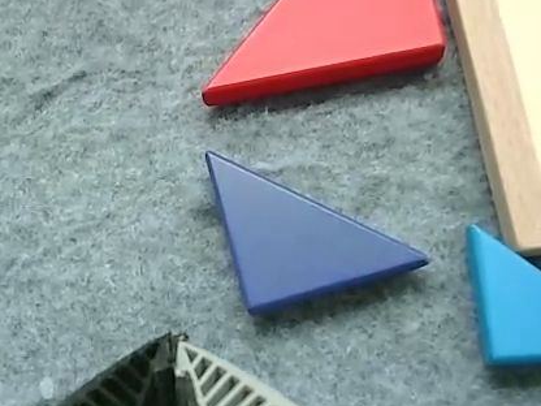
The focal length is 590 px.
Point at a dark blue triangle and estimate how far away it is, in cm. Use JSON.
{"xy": [295, 251], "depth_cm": 14.9}
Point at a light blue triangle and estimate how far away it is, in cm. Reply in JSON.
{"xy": [533, 320], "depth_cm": 13.4}
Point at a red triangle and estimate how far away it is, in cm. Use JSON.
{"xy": [356, 14], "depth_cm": 16.6}
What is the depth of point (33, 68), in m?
0.195
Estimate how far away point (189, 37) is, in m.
0.186
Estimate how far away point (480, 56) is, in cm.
15.5
